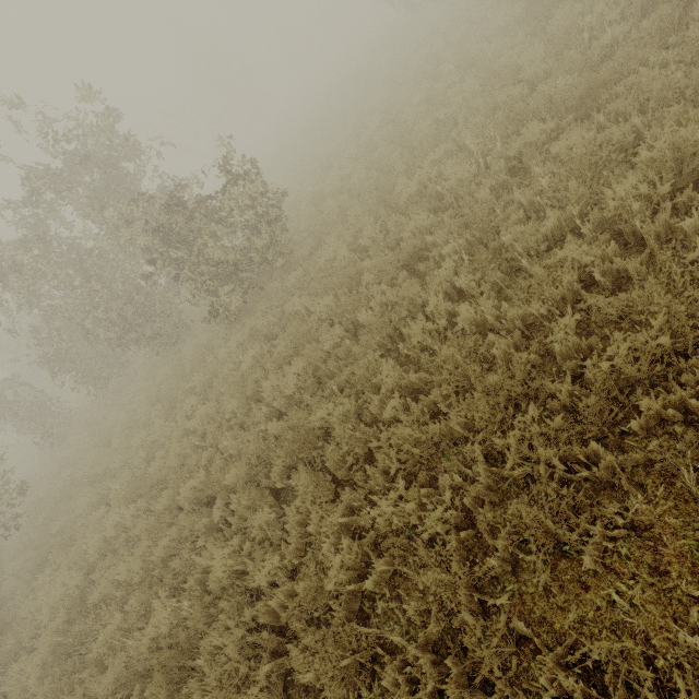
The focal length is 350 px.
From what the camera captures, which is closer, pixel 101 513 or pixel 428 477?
pixel 428 477

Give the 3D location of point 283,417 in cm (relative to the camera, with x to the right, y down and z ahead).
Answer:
(-124, 128, 657)

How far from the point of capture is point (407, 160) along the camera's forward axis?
8.59 metres

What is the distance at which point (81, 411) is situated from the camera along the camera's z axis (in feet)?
57.1

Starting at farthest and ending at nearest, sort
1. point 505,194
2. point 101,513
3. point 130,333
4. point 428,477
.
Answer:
point 130,333 → point 101,513 → point 505,194 → point 428,477

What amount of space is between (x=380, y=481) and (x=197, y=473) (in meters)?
4.41

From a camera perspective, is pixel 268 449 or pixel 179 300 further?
pixel 179 300

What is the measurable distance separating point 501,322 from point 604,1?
711 centimetres

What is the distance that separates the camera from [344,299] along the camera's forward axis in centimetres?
629

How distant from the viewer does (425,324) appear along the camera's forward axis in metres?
4.62

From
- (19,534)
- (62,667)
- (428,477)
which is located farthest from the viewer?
(19,534)

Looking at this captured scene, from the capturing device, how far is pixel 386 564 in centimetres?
358

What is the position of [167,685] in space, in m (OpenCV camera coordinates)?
(-2.28, 4.21, 4.38)

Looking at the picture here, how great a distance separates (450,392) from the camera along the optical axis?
4.36m

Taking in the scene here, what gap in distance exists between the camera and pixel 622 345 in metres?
2.85

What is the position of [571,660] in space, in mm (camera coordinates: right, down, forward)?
(1481, 2070, 2328)

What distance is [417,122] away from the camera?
9.50 meters

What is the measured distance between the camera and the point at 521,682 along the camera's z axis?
8.48ft

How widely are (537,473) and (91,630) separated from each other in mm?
7677

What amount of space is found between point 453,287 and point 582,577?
3820 millimetres

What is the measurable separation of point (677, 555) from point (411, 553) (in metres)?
1.98
